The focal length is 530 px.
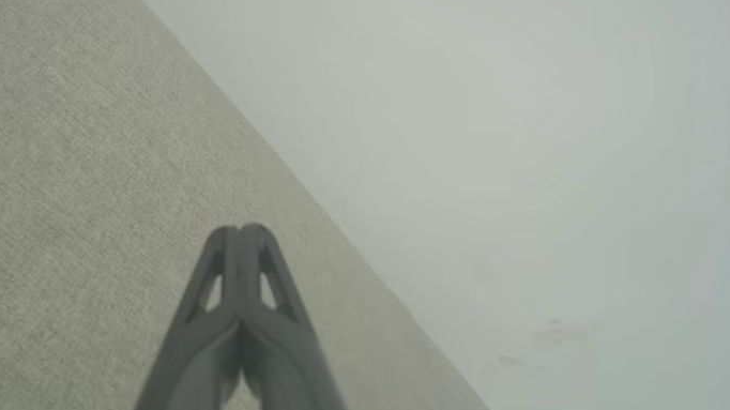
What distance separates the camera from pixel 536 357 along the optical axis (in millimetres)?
928

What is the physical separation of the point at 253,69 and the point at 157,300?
16.47 inches

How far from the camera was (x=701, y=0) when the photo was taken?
615mm

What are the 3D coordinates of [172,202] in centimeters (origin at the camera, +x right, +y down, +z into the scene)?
(-10.5, -0.2, 27.6)

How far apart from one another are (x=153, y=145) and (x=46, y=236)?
10.7 cm

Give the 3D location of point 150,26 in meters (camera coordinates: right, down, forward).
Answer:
(-0.159, -0.135, 0.370)

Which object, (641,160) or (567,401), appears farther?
(567,401)

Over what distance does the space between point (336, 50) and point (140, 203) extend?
393 millimetres

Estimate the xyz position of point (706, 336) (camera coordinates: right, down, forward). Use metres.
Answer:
(0.530, 0.207, 0.924)

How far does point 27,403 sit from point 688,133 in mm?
758

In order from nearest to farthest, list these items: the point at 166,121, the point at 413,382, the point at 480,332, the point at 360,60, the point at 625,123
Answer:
the point at 166,121 → the point at 413,382 → the point at 360,60 → the point at 625,123 → the point at 480,332

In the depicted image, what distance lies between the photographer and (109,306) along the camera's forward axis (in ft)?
0.673

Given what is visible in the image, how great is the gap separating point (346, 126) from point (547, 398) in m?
0.649

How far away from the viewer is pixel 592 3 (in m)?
0.603

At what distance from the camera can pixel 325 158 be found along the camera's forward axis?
26.52 inches

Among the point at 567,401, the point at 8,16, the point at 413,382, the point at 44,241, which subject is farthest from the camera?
the point at 567,401

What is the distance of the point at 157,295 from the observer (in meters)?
0.232

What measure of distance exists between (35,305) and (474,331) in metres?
0.782

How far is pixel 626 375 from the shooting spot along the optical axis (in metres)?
0.967

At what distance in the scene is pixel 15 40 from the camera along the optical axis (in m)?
0.224

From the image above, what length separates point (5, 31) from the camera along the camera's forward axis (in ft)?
0.722

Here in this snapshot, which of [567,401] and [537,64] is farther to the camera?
[567,401]
